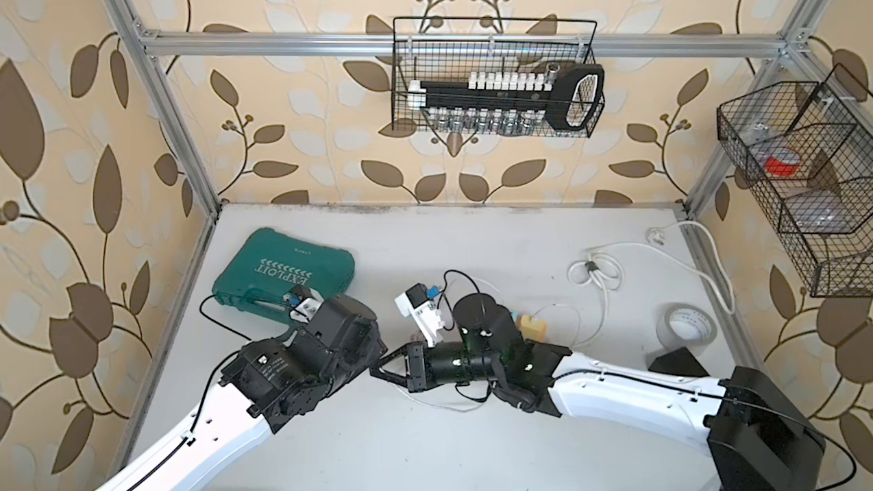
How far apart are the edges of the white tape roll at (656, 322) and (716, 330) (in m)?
0.114
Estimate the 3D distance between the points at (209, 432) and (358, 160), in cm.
80.5
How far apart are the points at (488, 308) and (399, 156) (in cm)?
61.4
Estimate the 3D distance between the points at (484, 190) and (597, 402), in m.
0.757
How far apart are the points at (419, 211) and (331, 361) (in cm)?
72.7
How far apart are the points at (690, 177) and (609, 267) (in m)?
0.318
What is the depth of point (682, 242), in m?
1.156
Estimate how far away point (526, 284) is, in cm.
108.4
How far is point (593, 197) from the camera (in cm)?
125.0
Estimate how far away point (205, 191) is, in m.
1.210
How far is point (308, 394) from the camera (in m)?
0.502
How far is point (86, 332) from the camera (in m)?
0.823
